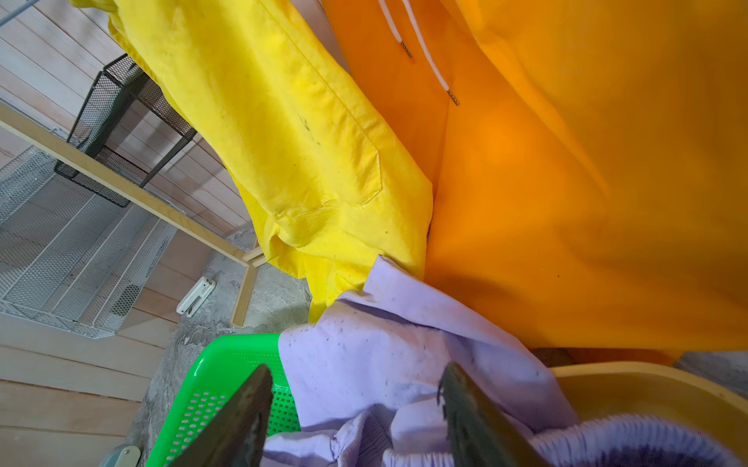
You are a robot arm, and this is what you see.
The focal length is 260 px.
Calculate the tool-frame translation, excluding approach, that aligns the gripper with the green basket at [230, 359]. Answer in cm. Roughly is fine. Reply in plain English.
It's 19 cm to the left and 23 cm down in the gripper's frame.
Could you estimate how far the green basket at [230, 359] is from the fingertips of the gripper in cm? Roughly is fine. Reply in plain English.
The gap is 36 cm.
